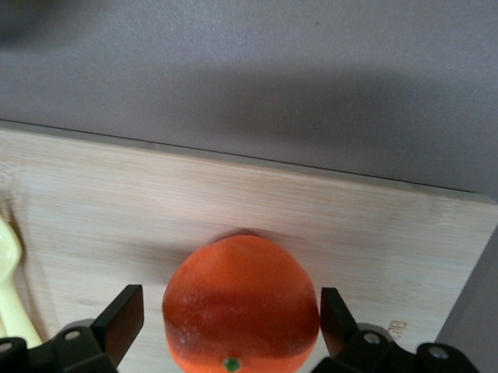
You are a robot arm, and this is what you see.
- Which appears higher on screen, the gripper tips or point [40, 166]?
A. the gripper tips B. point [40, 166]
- B
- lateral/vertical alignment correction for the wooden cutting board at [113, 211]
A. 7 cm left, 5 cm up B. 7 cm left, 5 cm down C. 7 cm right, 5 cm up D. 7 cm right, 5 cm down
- A
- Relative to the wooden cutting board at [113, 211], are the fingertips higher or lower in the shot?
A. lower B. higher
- A
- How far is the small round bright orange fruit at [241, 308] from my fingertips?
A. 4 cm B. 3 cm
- A
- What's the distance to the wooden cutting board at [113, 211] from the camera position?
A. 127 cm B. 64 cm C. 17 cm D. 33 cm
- C
